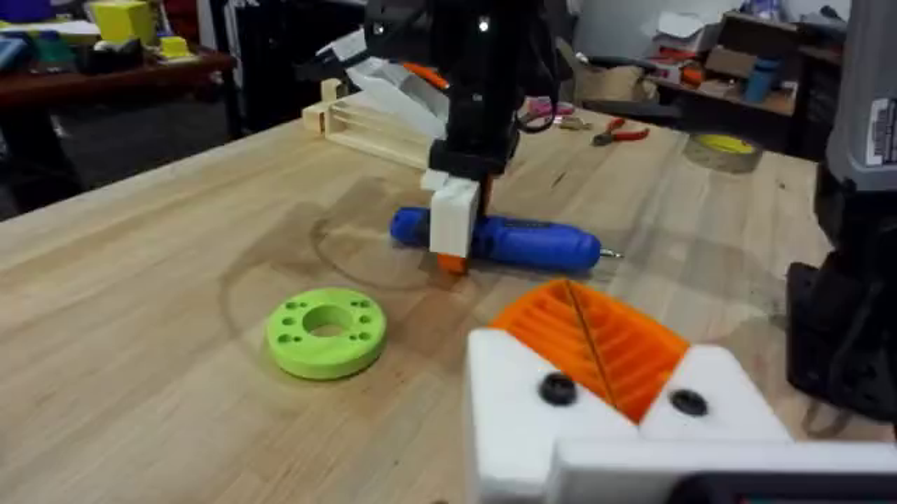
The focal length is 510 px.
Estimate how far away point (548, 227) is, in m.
0.49
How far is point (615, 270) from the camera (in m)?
0.51
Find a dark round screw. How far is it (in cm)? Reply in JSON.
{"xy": [555, 398], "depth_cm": 11.1}
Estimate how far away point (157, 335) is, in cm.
39.1
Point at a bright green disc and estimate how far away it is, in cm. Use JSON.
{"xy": [325, 329], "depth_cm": 40.6}
